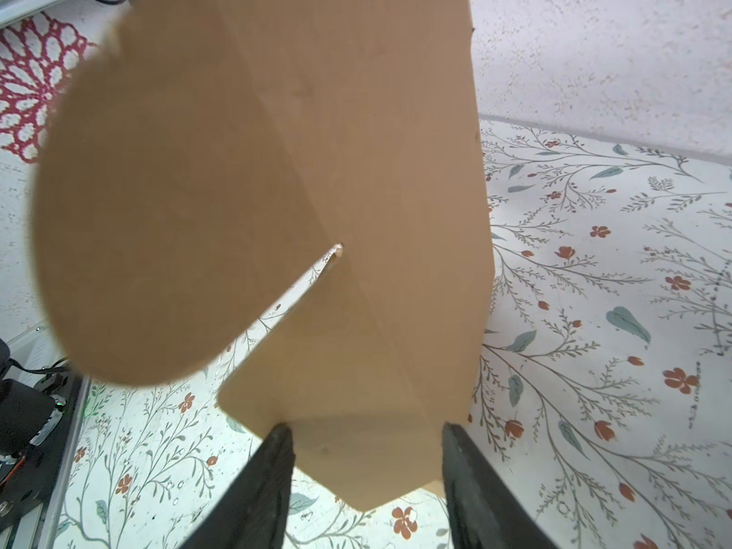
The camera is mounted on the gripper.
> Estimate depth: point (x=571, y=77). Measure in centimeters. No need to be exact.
42cm
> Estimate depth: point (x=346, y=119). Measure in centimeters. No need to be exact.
7cm
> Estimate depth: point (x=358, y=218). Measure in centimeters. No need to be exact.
8cm
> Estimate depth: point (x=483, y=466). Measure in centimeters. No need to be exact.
8cm
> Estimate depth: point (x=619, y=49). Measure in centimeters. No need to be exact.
36cm
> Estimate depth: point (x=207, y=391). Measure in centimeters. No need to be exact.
34cm
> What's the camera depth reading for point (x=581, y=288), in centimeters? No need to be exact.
27cm
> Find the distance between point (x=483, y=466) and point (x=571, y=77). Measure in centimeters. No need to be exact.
52cm
